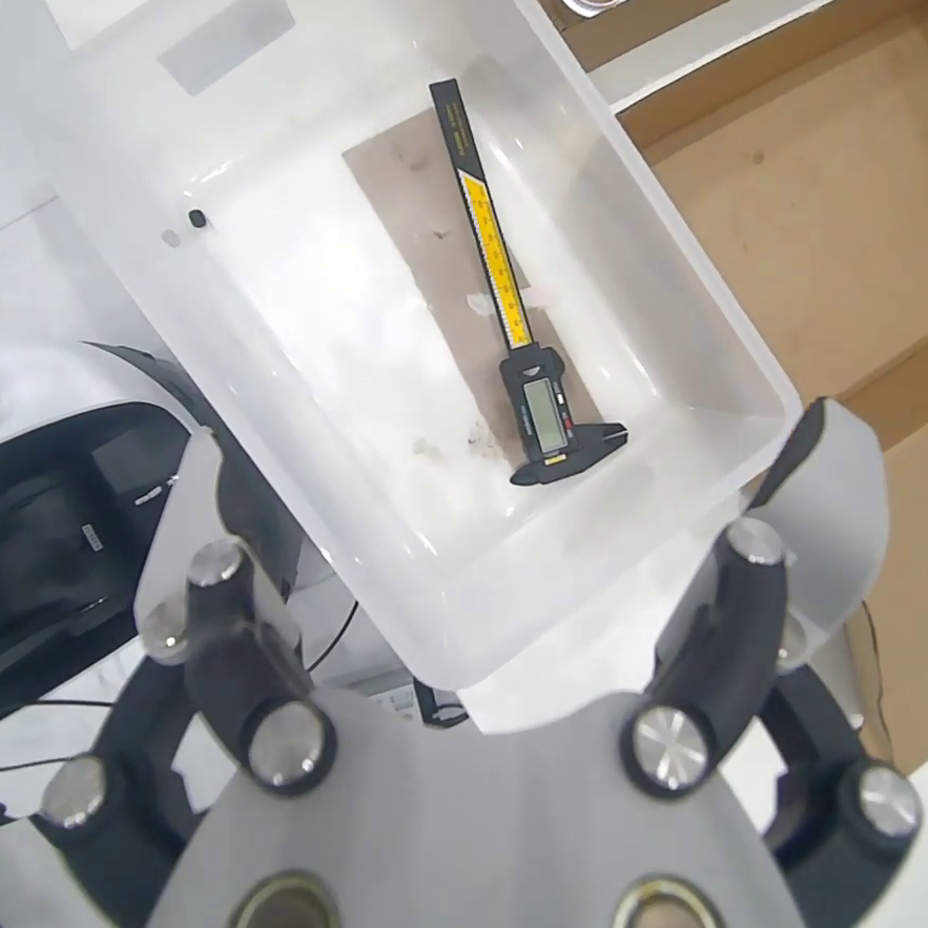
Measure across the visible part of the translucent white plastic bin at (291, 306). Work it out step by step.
True size ~ 19.4 cm
Edges: (218, 407), (618, 127)
Apparent size = sqrt((618 - 218)**2 + (407 - 127)**2) = 488 px
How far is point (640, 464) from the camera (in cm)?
29.8
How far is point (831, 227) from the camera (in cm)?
31.3
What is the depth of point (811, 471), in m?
0.087
